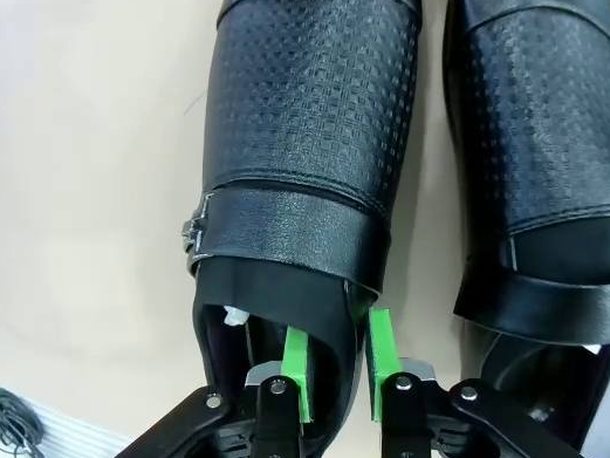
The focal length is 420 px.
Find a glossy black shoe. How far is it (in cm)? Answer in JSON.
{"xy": [314, 68], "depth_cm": 13.4}
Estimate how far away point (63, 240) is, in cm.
24.8
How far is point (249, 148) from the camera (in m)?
0.134
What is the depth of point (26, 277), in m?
0.269
